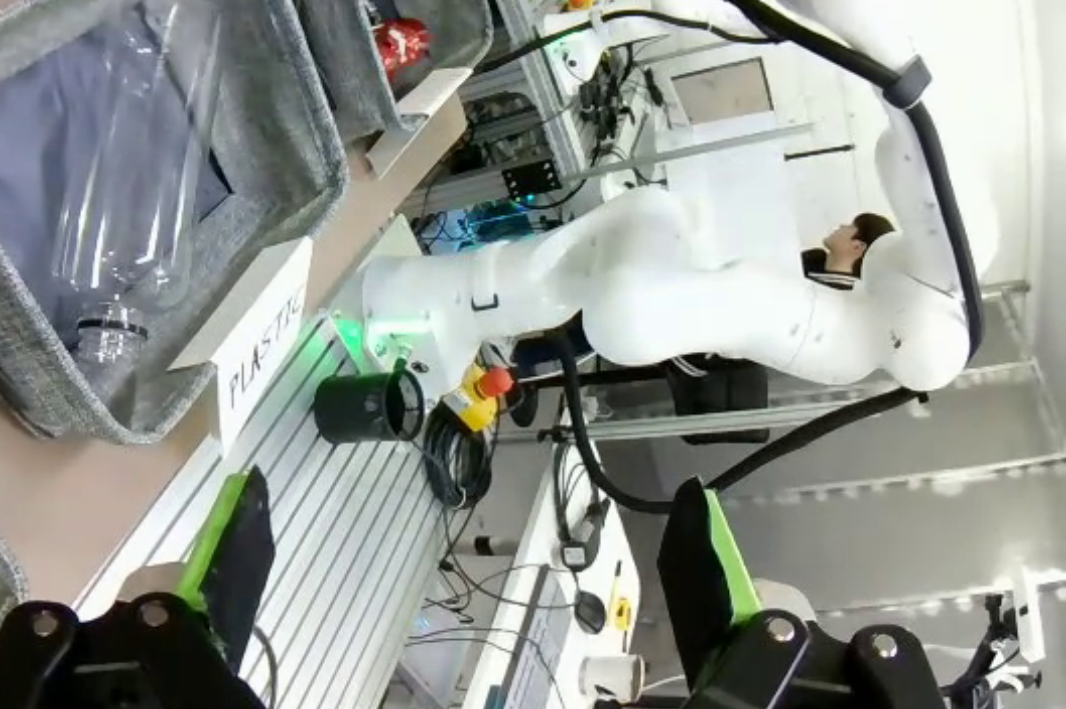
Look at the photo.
width across the black can located at (355,407): 2.9 inches
the black can located at (355,407) actual length: 5.1 inches
the black can located at (355,407) depth: 31.8 inches
